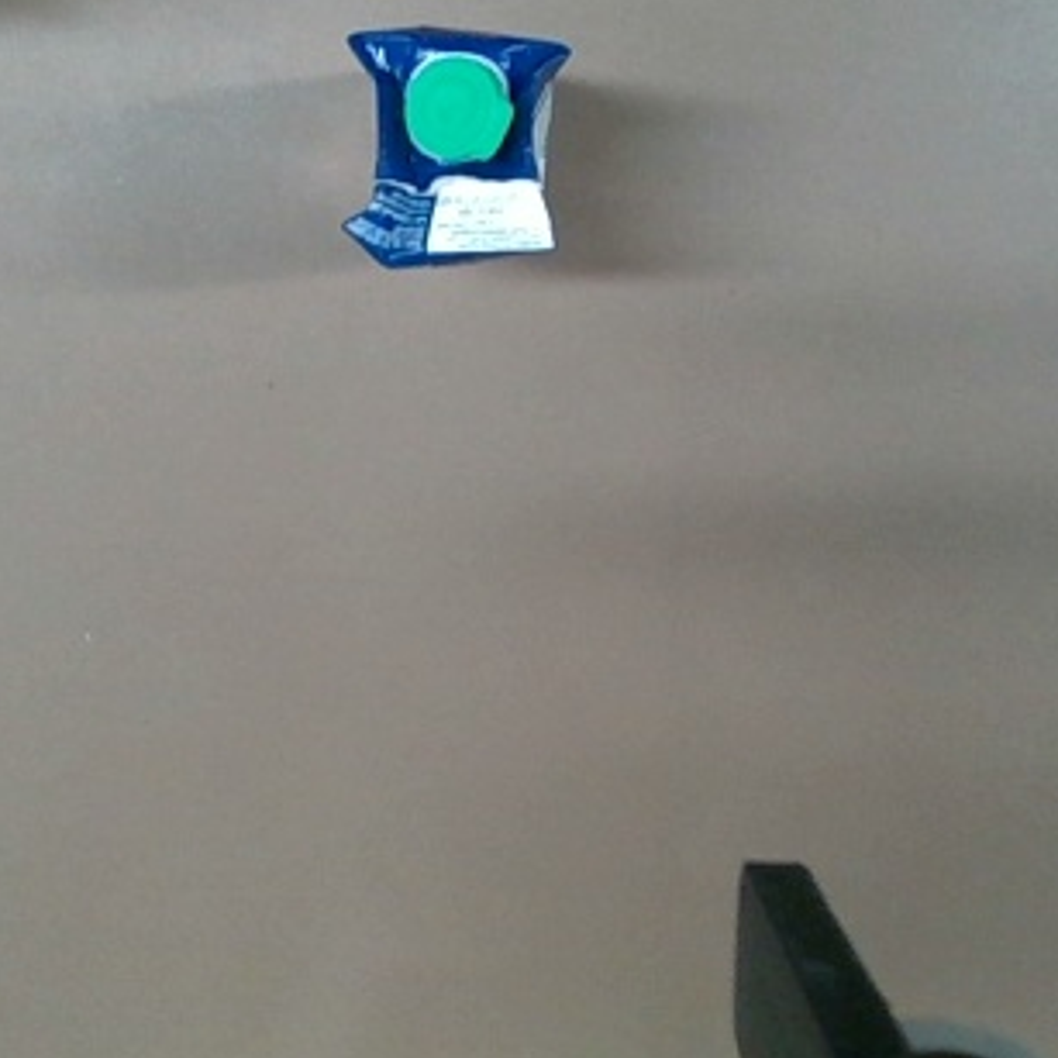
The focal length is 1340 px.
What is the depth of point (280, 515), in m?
0.64
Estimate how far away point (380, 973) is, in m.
0.69
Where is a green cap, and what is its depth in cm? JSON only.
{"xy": [456, 91], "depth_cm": 40.3}
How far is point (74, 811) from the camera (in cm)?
67.3
